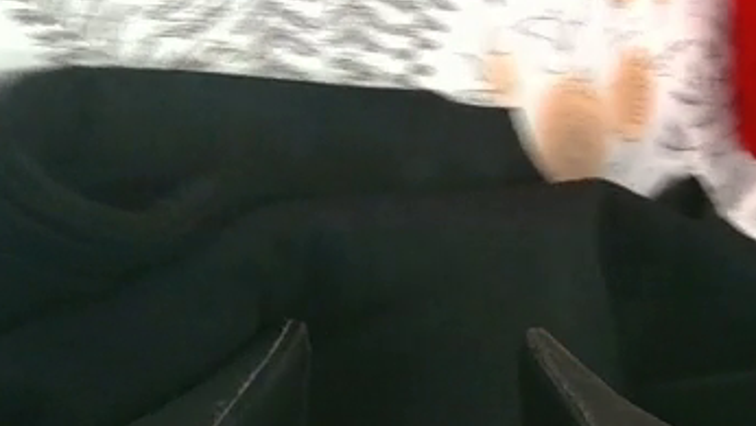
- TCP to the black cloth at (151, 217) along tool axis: 0.3 inches
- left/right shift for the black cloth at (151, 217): Left 1.6 inches
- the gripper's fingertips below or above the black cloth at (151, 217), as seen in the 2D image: Below
